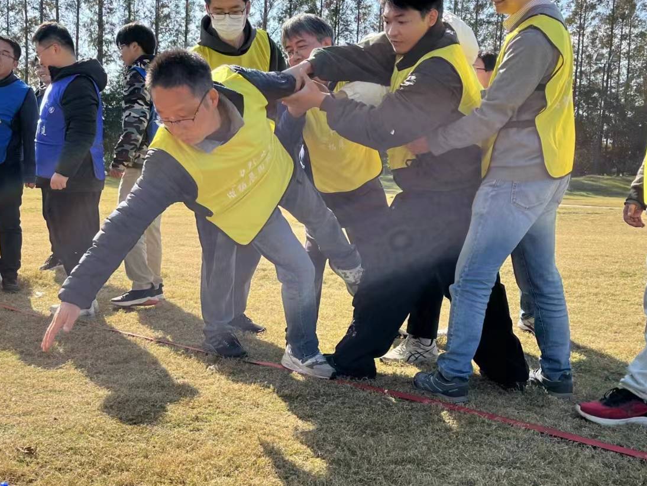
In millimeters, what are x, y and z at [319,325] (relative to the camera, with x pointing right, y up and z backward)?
(-33, -617, -5060)

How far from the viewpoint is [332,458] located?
2.73 m

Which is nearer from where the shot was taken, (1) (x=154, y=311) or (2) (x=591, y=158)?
(1) (x=154, y=311)

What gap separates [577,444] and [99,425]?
2079 mm

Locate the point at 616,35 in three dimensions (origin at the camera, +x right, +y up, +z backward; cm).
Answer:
(1820, 1287, -4450)

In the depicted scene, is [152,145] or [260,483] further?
[152,145]

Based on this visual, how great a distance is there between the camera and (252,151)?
325 cm

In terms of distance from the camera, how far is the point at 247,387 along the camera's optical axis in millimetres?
3554

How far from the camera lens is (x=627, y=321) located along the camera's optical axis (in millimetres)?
5486

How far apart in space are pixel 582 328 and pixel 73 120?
4144 mm

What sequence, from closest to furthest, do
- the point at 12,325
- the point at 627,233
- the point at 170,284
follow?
the point at 12,325 → the point at 170,284 → the point at 627,233

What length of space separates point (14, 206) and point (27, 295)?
2.54 feet

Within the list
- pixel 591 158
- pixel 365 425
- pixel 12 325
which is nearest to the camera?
pixel 365 425

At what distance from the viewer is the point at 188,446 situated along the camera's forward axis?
9.08 ft

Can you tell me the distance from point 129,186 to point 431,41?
9.92 feet

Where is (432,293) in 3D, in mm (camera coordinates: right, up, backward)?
(627, -294, -3978)

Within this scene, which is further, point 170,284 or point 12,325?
point 170,284

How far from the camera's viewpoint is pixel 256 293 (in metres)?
6.12

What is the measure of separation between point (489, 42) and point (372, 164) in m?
40.5

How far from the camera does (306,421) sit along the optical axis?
314 cm

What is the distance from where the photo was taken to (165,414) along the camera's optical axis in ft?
10.2

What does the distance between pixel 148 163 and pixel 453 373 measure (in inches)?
70.3

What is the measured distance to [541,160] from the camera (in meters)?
3.21
